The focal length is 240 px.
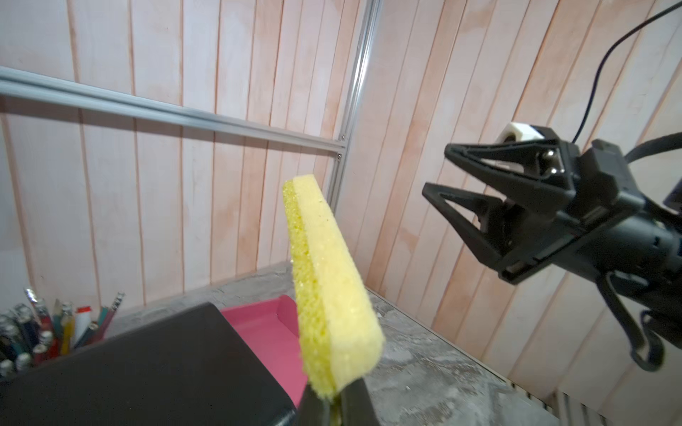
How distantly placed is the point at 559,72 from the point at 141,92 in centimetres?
79.9

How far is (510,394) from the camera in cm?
48.9

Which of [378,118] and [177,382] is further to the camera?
[378,118]

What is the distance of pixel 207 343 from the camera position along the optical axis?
0.238 m

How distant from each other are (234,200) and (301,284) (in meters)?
0.569

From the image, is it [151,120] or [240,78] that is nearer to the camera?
[151,120]

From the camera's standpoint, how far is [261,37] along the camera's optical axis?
20.81 inches

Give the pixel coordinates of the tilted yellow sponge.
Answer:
(331, 287)

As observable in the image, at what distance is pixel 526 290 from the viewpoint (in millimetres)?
551

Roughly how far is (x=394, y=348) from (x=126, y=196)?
0.613 m

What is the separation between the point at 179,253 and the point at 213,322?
35.6 cm

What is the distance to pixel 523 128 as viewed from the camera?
23.4cm

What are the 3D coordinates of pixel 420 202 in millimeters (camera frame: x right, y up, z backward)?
(244, 40, -685)

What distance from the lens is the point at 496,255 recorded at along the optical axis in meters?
0.186

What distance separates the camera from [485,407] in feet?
1.484

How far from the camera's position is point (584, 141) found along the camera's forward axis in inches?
18.79

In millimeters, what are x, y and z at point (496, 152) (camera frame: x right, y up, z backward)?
(119, 45, -176)

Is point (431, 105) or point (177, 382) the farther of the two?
point (431, 105)
